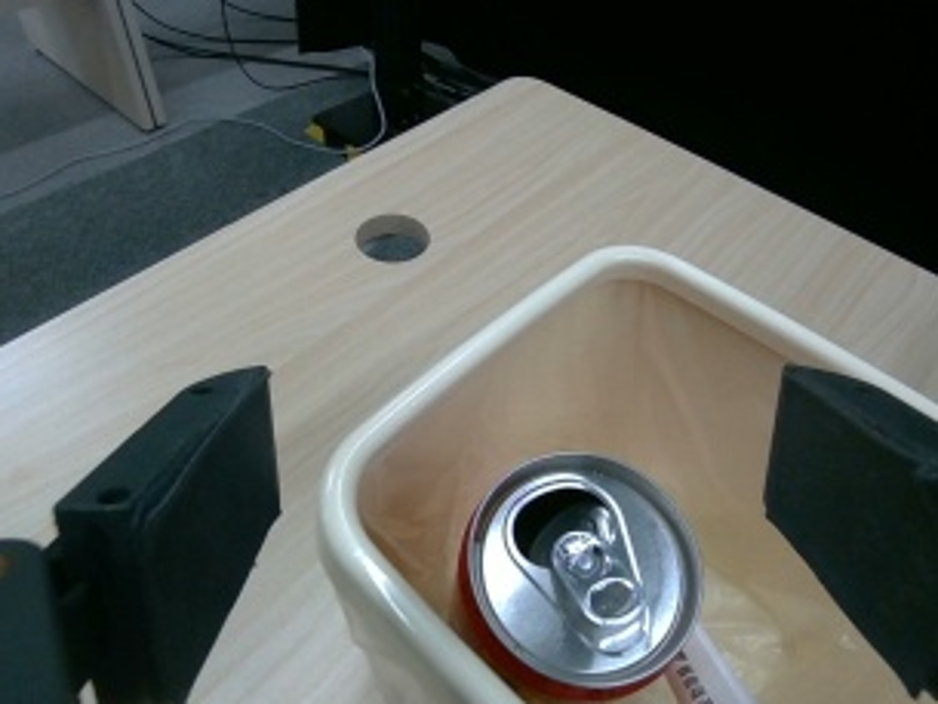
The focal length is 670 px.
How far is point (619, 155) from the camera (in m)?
0.539
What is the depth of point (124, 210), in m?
1.418
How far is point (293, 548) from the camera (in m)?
0.309
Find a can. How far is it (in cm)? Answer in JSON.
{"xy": [579, 551], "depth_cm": 15.6}
